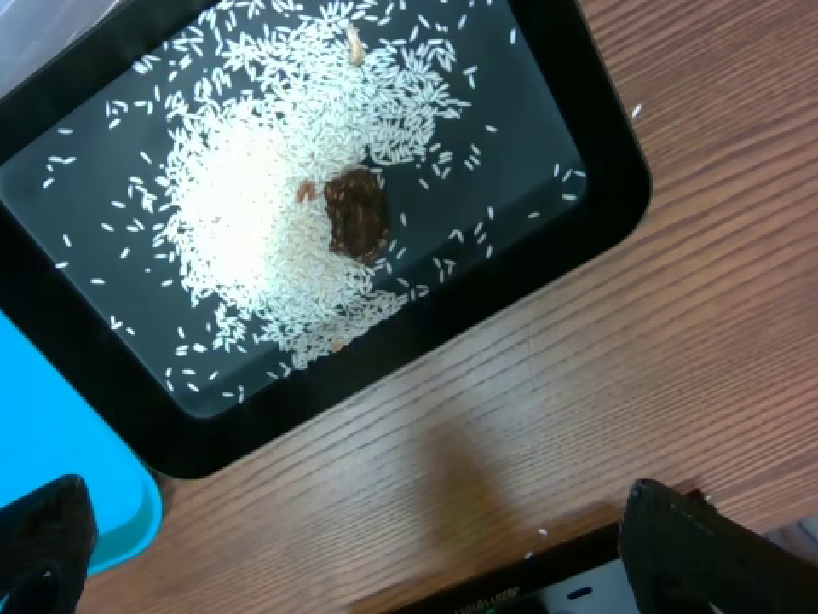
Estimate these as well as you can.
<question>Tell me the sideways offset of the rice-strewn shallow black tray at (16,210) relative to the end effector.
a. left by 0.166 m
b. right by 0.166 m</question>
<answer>a</answer>
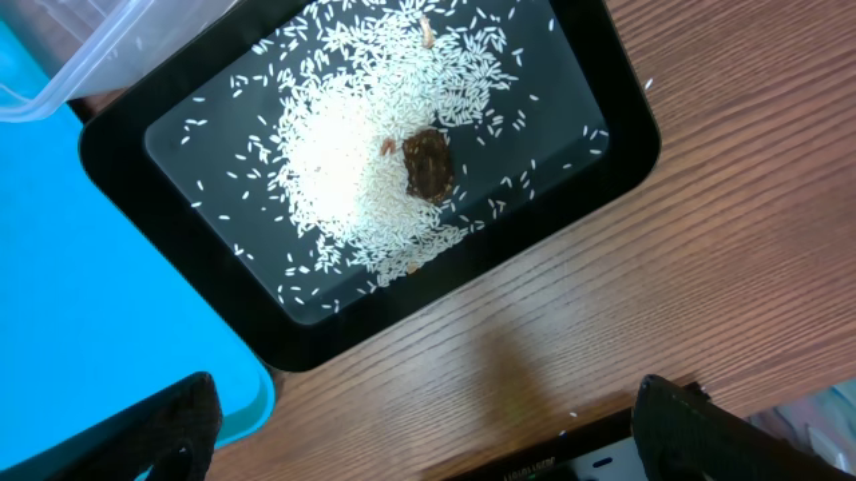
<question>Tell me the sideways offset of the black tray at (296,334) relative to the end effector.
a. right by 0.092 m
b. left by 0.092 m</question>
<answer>b</answer>
